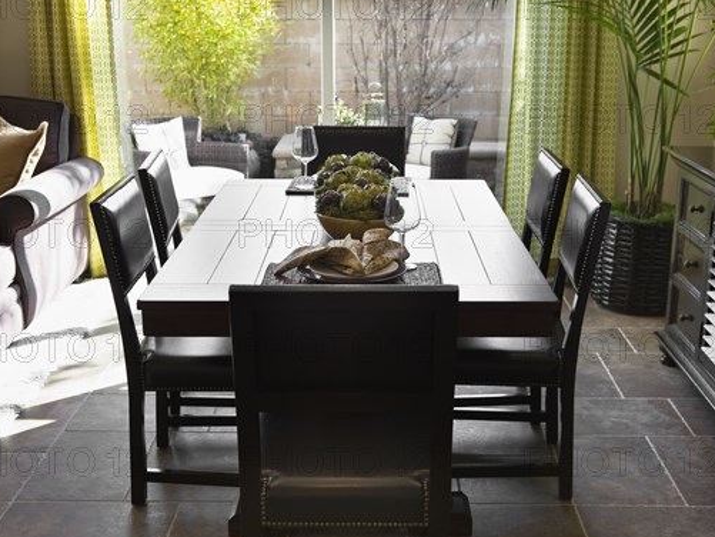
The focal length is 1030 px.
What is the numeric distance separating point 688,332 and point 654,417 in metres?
0.36

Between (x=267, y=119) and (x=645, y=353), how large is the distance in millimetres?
2176

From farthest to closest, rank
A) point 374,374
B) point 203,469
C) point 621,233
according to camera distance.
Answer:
1. point 621,233
2. point 203,469
3. point 374,374

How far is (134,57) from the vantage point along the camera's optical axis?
197 inches

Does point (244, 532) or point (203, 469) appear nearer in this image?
point (244, 532)

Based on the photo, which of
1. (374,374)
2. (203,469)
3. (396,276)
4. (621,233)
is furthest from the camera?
(621,233)

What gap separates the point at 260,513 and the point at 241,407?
23 cm

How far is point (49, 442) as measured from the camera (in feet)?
10.6

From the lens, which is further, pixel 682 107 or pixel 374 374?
pixel 682 107

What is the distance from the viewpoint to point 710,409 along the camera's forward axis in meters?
3.46

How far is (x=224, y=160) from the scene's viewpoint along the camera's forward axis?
5.06 metres

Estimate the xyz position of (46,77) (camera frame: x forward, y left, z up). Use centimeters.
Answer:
(480, 144, 88)

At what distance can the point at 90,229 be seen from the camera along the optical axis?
4.97 meters

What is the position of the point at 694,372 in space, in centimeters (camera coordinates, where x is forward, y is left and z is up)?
(346, -114, -35)

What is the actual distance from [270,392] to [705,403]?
81.8 inches

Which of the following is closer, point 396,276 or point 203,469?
point 396,276

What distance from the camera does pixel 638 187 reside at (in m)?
4.68

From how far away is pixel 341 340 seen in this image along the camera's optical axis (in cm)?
191

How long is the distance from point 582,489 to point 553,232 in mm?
779

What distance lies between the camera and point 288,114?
507 cm

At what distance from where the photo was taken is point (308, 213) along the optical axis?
320 centimetres

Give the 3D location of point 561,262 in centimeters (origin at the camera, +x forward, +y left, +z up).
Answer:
(296, -59, 2)

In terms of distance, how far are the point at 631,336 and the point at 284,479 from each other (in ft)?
8.29
